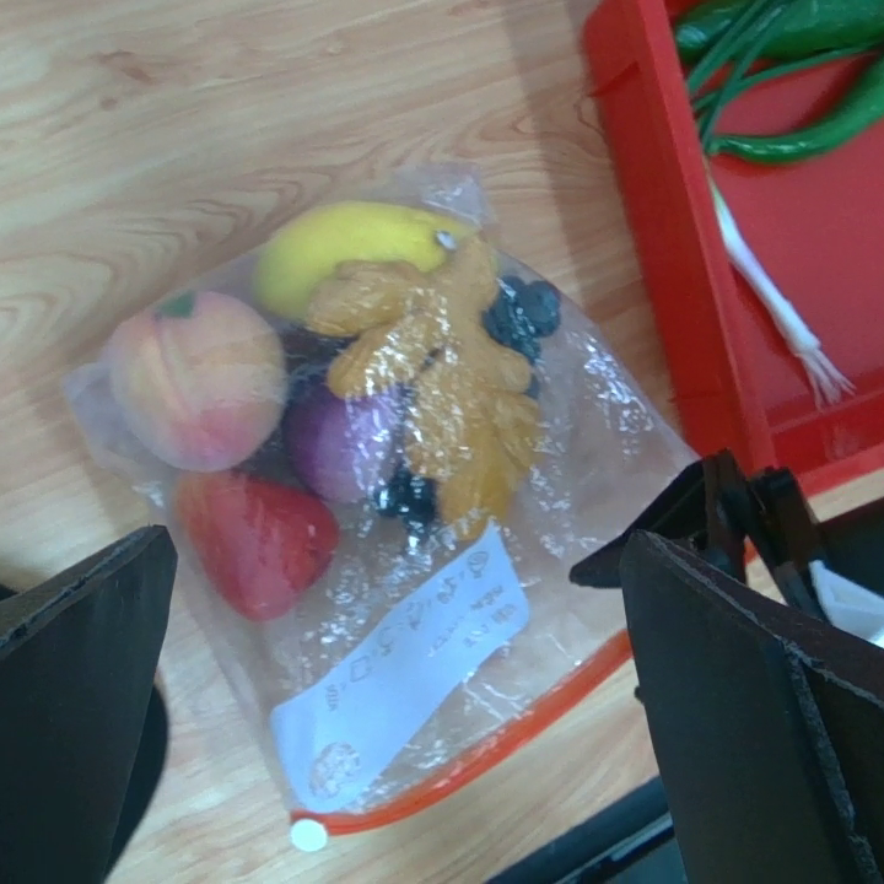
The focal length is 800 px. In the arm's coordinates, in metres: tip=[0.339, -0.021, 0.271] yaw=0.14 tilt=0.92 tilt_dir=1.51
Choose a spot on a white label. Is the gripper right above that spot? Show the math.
White label: pixel (344, 726)
Where the gripper would land: (285, 502)
Error right in the picture ≈ 0.024 m
Error up in the picture ≈ -0.092 m
Picture right, in the arm's axes = (cos(yaw), sin(yaw)) = (cos(0.14), sin(0.14)) = (0.990, 0.140)
Picture up, in the arm's axes = (-sin(yaw), cos(yaw)) = (-0.140, 0.990)
Move = error right · picture right + error up · picture up = 0.024 · (0.990, 0.140) + (-0.092) · (-0.140, 0.990) = (0.037, -0.088) m
Target = tip + move = (0.339, -0.021) + (0.037, -0.088) = (0.376, -0.109) m
Length of the move = √(0.037² + (-0.088)²) = 0.095 m
Lined up (within 0.02 m)? 0.095 ≥ 0.02, so no
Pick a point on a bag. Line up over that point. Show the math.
Bag: pixel (371, 415)
Where the gripper would land: (285, 502)
Error right in the picture ≈ 0.034 m
Error up in the picture ≈ 0.037 m
Picture right, in the arm's axes = (cos(yaw), sin(yaw)) = (cos(0.14), sin(0.14)) = (0.990, 0.140)
Picture up, in the arm's axes = (-sin(yaw), cos(yaw)) = (-0.140, 0.990)
Move = error right · picture right + error up · picture up = 0.034 · (0.990, 0.140) + 0.037 · (-0.140, 0.990) = (0.028, 0.041) m
Target = tip + move = (0.339, -0.021) + (0.028, 0.041) = (0.367, 0.020) m
Length of the move = √(0.028² + 0.041²) = 0.050 m
Already lined up (within 0.02 m)? 0.050 ≥ 0.02, so no
